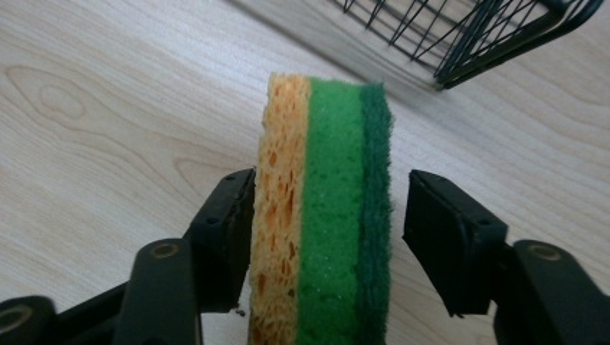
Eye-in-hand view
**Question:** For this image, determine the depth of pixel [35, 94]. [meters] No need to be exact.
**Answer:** 0.16

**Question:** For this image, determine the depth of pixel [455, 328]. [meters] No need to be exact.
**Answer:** 0.16

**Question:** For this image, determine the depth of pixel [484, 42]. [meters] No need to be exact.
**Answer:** 0.15

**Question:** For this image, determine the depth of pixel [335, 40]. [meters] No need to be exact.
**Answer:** 0.15

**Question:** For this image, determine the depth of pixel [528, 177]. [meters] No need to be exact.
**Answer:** 0.15

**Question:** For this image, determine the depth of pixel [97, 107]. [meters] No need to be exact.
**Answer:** 0.16

